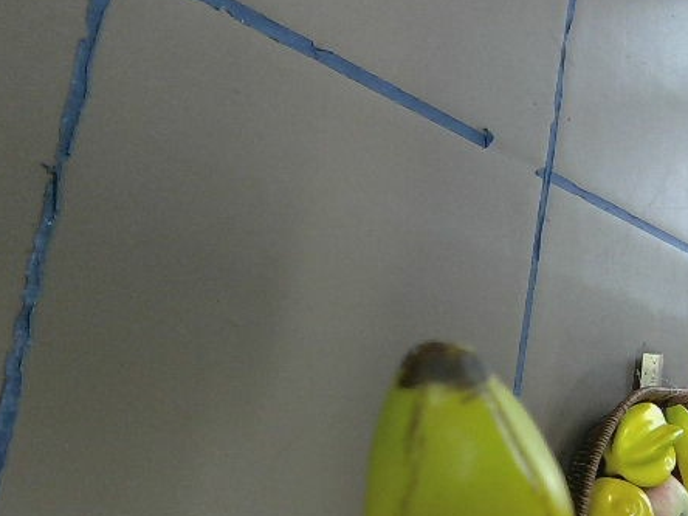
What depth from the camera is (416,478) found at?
123 mm

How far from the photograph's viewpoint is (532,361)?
1.981 ft

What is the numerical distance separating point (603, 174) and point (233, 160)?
42.2 centimetres

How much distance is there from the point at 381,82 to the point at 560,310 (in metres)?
0.287

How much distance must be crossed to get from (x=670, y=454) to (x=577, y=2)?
0.419 m

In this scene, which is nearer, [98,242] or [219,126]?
[98,242]

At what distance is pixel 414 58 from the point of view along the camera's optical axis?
0.488m

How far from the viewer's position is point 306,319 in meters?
0.433

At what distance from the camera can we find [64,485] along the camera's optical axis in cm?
33.9

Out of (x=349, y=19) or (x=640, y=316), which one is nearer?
(x=349, y=19)

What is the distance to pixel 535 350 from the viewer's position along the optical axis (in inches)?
23.91

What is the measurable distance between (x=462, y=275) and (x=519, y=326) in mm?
91

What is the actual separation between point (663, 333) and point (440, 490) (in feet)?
2.485

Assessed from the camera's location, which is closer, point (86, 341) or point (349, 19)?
point (86, 341)

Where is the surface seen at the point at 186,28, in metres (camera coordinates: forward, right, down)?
(0.371, -0.079, -0.116)

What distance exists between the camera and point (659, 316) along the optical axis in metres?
0.780

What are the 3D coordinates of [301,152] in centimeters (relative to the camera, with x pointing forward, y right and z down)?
(42.4, -2.5, -6.2)

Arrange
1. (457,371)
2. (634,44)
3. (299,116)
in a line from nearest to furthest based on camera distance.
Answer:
(457,371)
(299,116)
(634,44)

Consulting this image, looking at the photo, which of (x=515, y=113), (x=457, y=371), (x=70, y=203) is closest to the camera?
(x=457, y=371)

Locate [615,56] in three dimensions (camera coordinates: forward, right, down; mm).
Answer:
(686, 266, -197)

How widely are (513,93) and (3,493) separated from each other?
0.441 m

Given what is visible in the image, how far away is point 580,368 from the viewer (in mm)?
661

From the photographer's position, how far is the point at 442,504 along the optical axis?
0.119 meters
